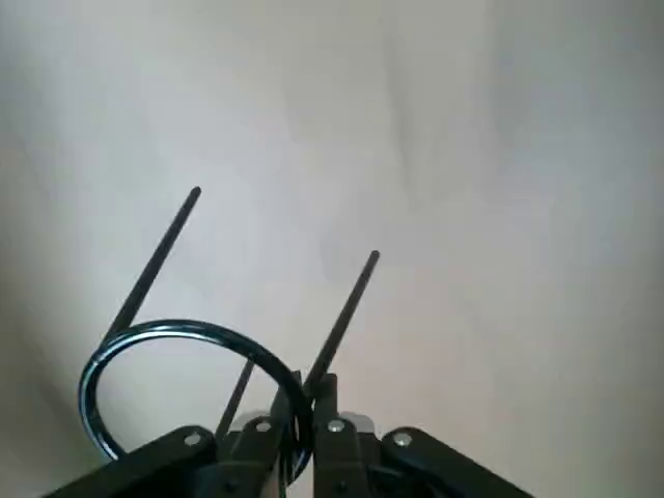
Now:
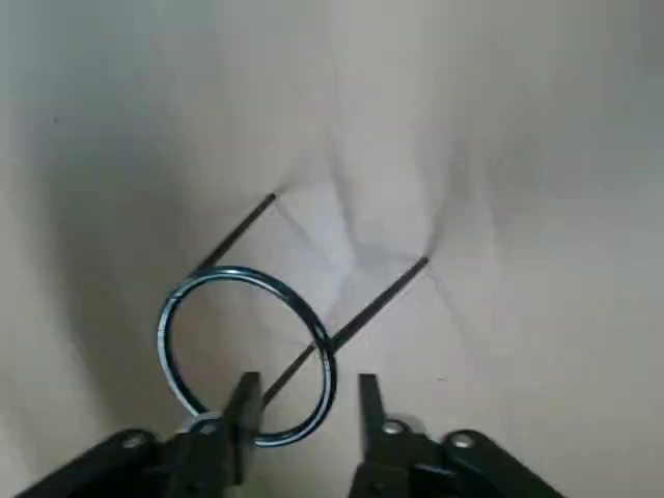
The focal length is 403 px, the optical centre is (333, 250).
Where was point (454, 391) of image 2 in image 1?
[208, 381]
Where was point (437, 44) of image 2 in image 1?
[159, 148]
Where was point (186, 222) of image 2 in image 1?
out of view
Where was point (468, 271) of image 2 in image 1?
[204, 302]
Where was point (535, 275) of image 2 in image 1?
[246, 307]
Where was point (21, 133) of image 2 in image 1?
out of view
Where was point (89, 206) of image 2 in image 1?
out of view
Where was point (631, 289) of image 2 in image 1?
[304, 317]
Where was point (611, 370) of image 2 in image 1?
[300, 367]
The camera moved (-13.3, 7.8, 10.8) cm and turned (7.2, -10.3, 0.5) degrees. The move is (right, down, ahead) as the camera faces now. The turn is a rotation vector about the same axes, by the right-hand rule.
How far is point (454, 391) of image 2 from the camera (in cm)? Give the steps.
Same point in image 1: (208, 381)
Lens distortion: small
Corrected for the turn = (208, 381) rotated by (-7.2, 10.3, -0.5) degrees = (281, 434)
Disparity in x = 281 − 454 = -173 px
Pixels from centre = 281 − 333 = -52 px
Depth = (focal length × move right − pixels from centre × move ahead) ÷ disparity = (403 × (-13.3) − (-52) × 10.8) ÷ (-173) = (-5359.9 − (-561.6)) ÷ (-173) = -4798.3 ÷ (-173) = 27.7 cm
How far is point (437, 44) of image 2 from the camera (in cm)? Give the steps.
Same point in image 1: (159, 148)
Lens distortion: small
Corrected for the turn = (159, 148) rotated by (-7.2, 10.3, -0.5) degrees = (242, 206)
Disparity in x = 242 − 437 = -195 px
Pixels from centre = 242 − 333 = -91 px
Depth = (focal length × move right − pixels from centre × move ahead) ÷ disparity = (403 × (-13.3) − (-91) × 10.8) ÷ (-195) = (-5359.9 − (-982.8)) ÷ (-195) = -4377.1 ÷ (-195) = 22.4 cm
